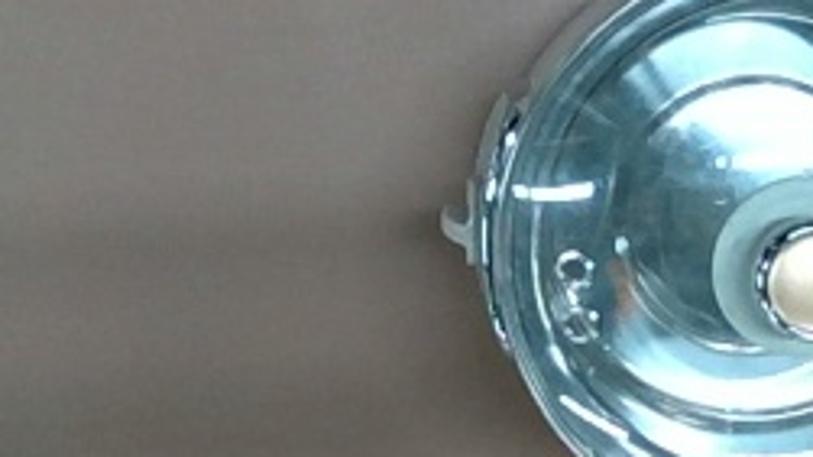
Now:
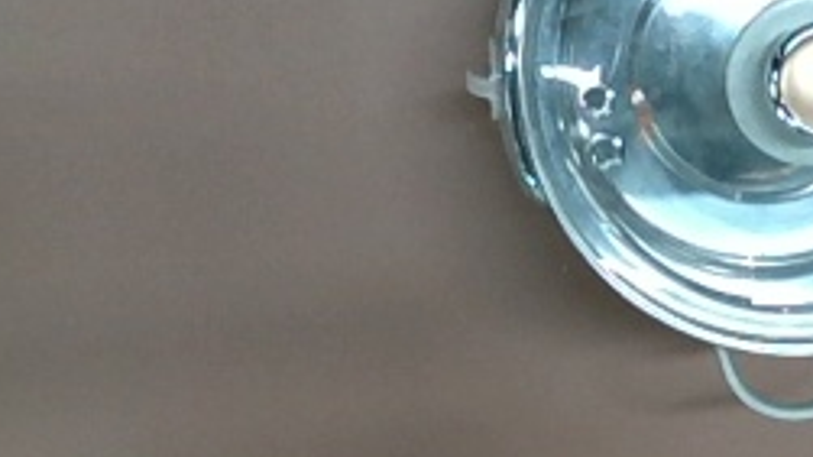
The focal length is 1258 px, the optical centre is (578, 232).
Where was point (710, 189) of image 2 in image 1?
[690, 339]
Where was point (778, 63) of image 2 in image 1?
[770, 254]
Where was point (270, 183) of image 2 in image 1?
[235, 292]
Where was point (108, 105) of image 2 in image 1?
[70, 202]
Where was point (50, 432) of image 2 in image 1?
out of view
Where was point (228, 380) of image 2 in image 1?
out of view
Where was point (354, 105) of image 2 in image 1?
[327, 218]
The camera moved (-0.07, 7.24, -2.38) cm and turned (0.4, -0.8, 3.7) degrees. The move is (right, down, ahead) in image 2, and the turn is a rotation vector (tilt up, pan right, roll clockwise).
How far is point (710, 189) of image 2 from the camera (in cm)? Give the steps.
Same point in image 1: (690, 339)
Lens distortion: small
Corrected for the turn = (690, 339) rotated by (-0.4, 0.8, -3.7) degrees = (715, 340)
Parallax in y = 340 - 189 = 151 px
Pixels from centre = 340 - 232 = 108 px
Depth = (focal length × move down - pixels from centre × move ahead) / parallax = (1258 × 7.24 - 108 × (-2.38)) / 151 = (9107.92 - (-257.04)) / 151 = 9364.96 / 151 = 62.0 cm
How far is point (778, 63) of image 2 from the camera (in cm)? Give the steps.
Same point in image 1: (770, 254)
Lens distortion: small
Corrected for the turn = (770, 254) rotated by (-0.4, 0.8, -3.7) degrees = (789, 250)
Parallax in y = 250 - 63 = 187 px
Pixels from centre = 250 - 232 = 18 px
Depth = (focal length × move down - pixels from centre × move ahead) / parallax = (1258 × 7.24 - 18 × (-2.38)) / 187 = (9107.92 - (-42.84)) / 187 = 9150.76 / 187 = 48.9 cm
